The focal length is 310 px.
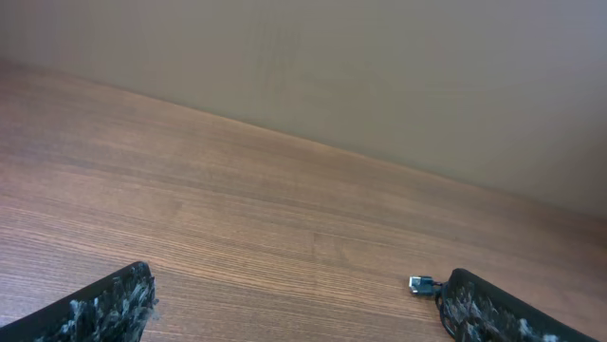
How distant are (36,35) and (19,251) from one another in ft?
1.539

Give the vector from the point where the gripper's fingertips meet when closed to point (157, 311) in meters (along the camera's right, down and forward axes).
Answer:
(-0.117, 0.079, 0.151)

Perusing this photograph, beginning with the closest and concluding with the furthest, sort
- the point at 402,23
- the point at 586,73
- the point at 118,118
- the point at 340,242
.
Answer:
the point at 340,242 → the point at 118,118 → the point at 402,23 → the point at 586,73

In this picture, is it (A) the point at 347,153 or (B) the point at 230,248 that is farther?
(A) the point at 347,153

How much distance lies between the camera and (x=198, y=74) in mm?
576

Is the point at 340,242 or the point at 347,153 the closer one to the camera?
the point at 340,242

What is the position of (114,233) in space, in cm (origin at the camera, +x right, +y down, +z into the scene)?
(-18.4, 6.0, 29.7)

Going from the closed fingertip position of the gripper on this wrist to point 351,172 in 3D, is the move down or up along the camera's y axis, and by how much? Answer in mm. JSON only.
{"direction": "up", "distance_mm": 33}

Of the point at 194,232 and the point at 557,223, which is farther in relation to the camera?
the point at 557,223

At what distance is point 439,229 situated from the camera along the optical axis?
0.487 m

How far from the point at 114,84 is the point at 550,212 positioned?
975 mm

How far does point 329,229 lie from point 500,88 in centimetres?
47.3

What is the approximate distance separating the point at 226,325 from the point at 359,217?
25.1 centimetres

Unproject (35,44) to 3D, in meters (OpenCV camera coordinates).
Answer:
(-0.474, -0.225, 0.538)

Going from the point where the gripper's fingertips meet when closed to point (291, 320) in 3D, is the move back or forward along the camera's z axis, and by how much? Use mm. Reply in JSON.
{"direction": "forward", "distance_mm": 181}

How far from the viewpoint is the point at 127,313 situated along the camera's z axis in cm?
8.2

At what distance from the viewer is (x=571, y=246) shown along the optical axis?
583mm

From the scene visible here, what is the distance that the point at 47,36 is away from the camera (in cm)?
53.2

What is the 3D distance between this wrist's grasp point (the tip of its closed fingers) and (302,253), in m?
0.264

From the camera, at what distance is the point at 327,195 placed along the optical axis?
47.3cm

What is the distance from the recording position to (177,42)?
546 mm

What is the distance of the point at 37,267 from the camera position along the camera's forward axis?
247 millimetres

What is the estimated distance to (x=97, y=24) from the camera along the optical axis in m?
0.526

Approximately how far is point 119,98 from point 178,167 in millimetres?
235

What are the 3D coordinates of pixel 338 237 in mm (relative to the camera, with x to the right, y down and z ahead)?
(43, 84, 393)

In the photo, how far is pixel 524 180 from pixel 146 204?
0.791 m

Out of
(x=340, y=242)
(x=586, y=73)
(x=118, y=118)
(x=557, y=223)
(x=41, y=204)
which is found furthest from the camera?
(x=557, y=223)
